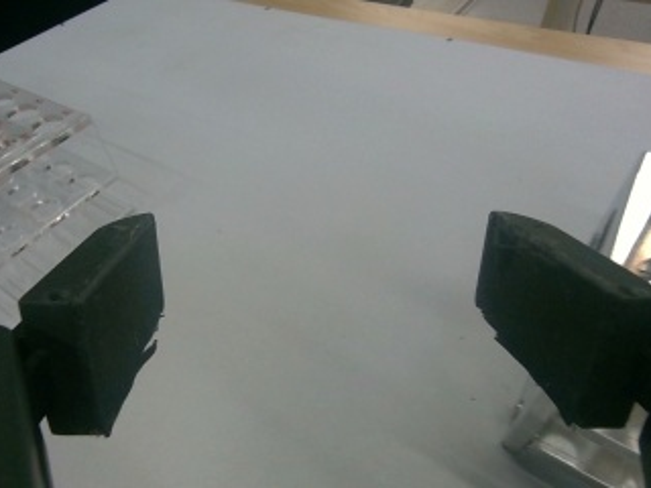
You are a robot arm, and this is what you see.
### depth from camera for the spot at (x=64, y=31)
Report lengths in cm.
It's roughly 46.0 cm from the lens.

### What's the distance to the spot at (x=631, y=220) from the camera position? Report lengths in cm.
Around 15.2 cm.

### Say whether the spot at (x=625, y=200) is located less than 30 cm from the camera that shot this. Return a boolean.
True

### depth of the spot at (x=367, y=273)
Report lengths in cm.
23.2 cm from the camera.

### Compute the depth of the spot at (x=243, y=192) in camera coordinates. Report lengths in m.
Around 0.277 m.

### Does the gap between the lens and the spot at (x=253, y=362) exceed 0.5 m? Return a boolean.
False

